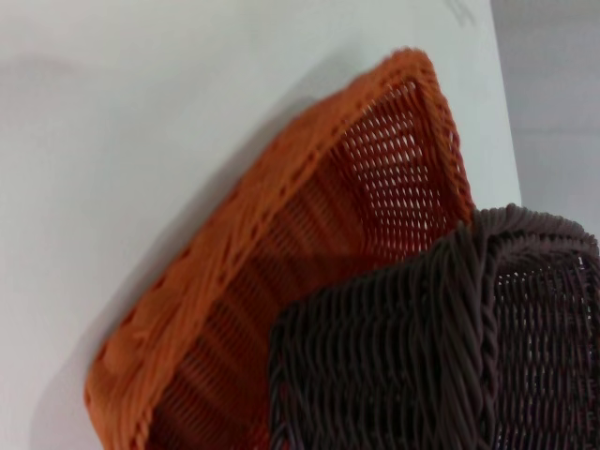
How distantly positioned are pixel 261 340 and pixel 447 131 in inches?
7.27

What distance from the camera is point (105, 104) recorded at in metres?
0.29

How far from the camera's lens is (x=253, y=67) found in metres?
0.36

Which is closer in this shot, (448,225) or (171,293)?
(171,293)

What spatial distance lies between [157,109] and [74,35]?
0.06 metres

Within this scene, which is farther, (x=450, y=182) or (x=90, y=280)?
(x=450, y=182)

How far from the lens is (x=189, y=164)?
1.085 ft

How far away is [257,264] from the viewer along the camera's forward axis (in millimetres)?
371

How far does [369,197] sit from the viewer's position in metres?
0.44

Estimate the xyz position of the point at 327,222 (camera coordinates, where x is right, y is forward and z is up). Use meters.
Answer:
(0.016, 0.422, 0.003)

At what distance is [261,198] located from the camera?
268mm

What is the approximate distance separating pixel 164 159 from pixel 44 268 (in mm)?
86

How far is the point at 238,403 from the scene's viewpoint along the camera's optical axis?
0.37m

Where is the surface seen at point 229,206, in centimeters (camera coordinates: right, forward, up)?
(-4.4, 32.0, 1.1)

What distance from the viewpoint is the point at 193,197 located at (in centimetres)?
33.5

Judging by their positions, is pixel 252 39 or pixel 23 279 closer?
pixel 23 279

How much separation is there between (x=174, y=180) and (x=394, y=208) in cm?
18.0

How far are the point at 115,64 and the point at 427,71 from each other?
18.0 cm

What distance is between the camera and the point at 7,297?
0.856 ft

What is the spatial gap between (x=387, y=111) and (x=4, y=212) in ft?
0.77

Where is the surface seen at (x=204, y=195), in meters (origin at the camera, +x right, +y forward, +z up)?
(-0.061, 0.342, 0.019)
